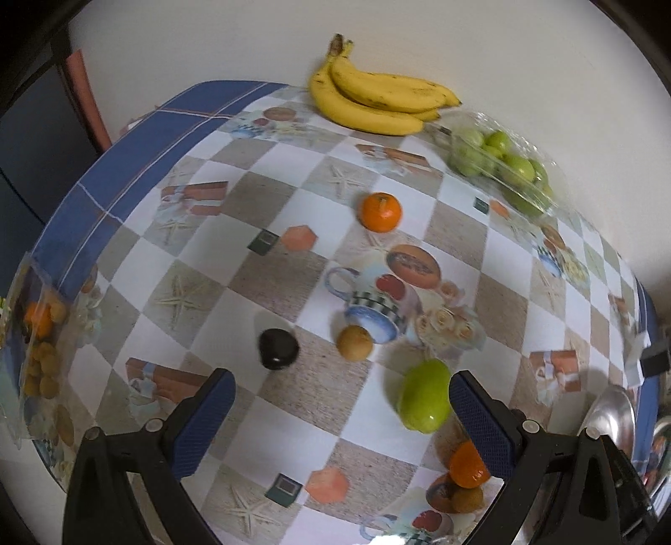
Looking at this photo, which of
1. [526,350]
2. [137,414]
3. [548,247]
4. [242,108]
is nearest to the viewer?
[137,414]

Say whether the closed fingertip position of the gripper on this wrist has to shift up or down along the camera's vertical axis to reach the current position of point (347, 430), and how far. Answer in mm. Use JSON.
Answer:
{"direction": "down", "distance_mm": 63}

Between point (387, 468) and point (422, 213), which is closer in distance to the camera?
point (387, 468)

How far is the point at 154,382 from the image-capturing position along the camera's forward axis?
0.162m

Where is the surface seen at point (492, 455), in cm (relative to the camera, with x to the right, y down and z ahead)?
(5.3, 5.6, 6.5)

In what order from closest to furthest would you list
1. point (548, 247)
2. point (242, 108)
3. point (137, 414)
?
point (137, 414), point (548, 247), point (242, 108)

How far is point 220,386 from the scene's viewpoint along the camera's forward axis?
92 mm

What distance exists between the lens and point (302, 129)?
0.951 ft

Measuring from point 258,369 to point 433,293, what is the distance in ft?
0.514

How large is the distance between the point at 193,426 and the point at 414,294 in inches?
7.35

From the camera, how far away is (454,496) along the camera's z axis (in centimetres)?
13.8

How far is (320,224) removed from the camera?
0.230 metres

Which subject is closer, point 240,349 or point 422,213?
point 240,349

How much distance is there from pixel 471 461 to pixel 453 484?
43 mm

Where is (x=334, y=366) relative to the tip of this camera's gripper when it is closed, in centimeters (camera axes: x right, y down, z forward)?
(-0.4, 1.8, 5.4)

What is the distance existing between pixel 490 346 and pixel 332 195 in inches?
8.15

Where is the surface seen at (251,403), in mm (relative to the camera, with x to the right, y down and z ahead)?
(-64, 79, 168)

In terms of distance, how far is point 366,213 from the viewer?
21.3 centimetres

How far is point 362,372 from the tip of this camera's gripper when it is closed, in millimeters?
61

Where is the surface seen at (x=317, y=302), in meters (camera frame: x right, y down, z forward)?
(-0.018, 0.006, 0.202)

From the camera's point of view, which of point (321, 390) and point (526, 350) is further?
point (526, 350)

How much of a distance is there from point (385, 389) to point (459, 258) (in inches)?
5.61

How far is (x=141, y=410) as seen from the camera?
0.496 ft

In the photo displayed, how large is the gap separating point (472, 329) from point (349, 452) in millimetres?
143

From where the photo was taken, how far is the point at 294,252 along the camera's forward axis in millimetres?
217

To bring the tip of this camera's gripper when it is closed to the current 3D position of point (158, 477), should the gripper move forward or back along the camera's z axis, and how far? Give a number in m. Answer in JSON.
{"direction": "back", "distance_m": 0.090}

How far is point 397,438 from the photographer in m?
0.166
